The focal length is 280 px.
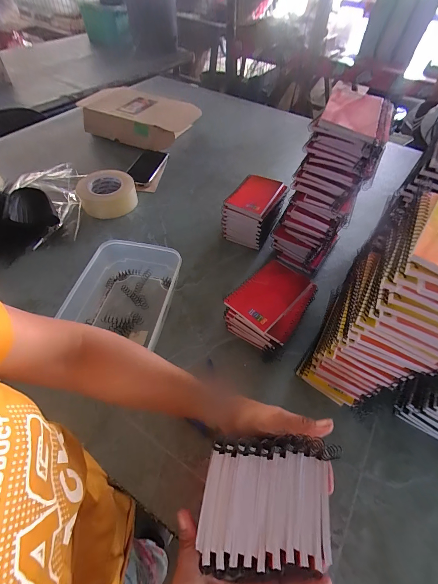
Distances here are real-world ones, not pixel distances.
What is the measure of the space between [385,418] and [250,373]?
215 millimetres

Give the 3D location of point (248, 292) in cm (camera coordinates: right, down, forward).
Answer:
(4.8, 0.2, 45.2)

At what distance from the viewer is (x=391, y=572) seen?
323 mm

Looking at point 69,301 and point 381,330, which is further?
point 69,301

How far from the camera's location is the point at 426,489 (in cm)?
37.7

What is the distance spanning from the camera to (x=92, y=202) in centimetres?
70.4

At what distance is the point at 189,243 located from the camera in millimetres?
676

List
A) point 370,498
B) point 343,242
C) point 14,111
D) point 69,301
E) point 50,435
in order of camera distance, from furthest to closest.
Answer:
point 14,111, point 343,242, point 69,301, point 370,498, point 50,435

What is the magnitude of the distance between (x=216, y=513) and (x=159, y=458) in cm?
16.1

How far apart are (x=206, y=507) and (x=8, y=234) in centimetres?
65.6

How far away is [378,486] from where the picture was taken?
1.233 ft

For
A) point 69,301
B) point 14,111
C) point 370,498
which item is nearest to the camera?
point 370,498

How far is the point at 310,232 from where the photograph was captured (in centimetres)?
54.6

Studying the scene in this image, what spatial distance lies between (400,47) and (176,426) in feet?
8.510

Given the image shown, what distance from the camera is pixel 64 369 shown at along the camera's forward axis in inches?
11.35

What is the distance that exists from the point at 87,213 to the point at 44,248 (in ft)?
0.495

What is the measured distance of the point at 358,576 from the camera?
32.0cm

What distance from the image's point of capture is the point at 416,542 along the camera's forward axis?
0.342 m

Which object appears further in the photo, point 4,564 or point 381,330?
point 381,330

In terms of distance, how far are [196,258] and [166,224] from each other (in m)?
0.133

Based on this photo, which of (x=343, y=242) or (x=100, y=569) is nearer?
(x=100, y=569)

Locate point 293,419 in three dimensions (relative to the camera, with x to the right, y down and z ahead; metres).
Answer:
(0.077, 0.130, 0.283)

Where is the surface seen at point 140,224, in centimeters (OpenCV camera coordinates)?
(-19.0, -16.4, 67.1)
